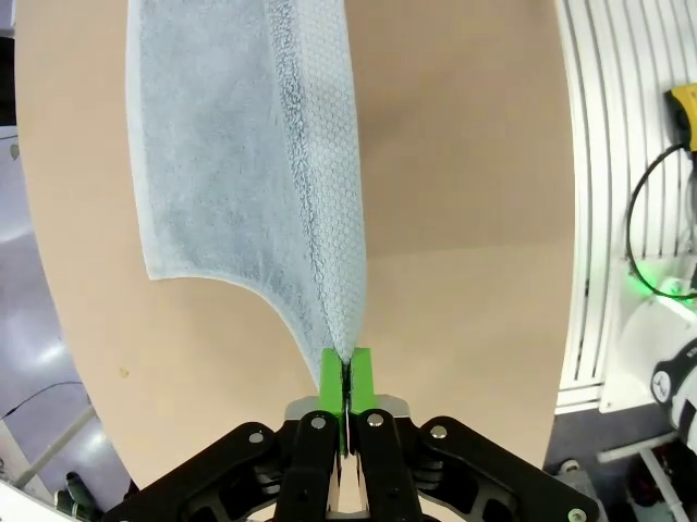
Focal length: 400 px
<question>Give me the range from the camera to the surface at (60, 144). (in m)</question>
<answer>About 0.35 metres.</answer>
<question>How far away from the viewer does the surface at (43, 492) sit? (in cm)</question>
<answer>About 229 centimetres.</answer>
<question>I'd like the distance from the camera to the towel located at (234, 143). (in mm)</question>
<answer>About 319 millimetres.</answer>
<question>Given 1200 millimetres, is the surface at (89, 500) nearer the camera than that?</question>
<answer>No.</answer>
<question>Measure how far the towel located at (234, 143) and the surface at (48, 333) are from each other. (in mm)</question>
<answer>About 2101 millimetres.</answer>
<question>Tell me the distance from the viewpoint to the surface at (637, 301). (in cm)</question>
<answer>About 42 centimetres.</answer>
